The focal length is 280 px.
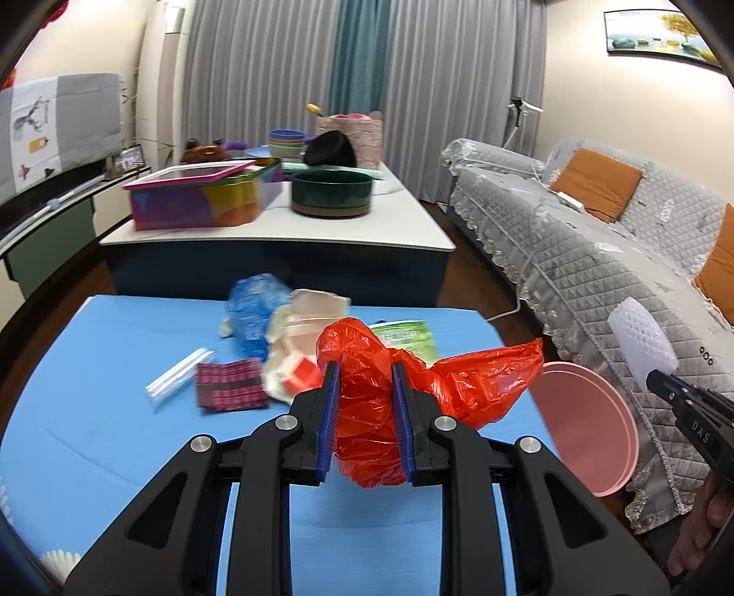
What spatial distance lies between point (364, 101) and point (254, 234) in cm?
185.6

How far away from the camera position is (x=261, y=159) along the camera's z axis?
0.523 meters

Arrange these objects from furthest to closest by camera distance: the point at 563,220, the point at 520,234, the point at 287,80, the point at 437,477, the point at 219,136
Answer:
the point at 219,136, the point at 287,80, the point at 520,234, the point at 563,220, the point at 437,477

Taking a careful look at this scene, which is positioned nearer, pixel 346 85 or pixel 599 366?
pixel 599 366

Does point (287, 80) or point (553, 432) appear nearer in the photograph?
point (553, 432)

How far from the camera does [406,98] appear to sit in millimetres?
1705

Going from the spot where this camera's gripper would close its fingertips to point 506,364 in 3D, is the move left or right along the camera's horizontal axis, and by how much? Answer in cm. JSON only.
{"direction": "right", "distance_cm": 6.9}

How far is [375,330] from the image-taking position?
1.075 ft

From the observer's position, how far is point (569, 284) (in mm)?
691

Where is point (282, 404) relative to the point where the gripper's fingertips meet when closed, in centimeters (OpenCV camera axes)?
(-8.5, 7.2, 13.2)

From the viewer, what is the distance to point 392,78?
160.2 centimetres

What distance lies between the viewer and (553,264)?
0.767 meters

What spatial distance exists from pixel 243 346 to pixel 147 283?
25.3 centimetres

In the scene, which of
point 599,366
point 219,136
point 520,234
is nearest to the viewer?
point 599,366

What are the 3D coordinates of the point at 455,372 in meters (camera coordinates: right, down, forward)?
(0.042, 0.035, 0.127)

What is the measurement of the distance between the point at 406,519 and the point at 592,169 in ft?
5.553

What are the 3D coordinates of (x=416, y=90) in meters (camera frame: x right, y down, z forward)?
(0.363, -1.553, 1.666)

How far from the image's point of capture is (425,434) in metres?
0.075

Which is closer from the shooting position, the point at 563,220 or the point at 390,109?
the point at 563,220

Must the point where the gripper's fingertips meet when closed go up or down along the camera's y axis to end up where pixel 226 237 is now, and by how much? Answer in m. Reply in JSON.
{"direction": "up", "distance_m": 0.118}

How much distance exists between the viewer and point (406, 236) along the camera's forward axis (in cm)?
39.2

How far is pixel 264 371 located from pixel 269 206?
0.313 metres

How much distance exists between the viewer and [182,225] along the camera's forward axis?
14.18 inches

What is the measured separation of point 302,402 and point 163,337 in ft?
1.095

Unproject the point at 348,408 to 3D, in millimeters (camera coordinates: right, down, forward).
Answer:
(-9, 51, 124)

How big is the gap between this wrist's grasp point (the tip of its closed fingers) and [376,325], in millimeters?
205

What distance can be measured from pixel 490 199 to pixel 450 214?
1.804 feet
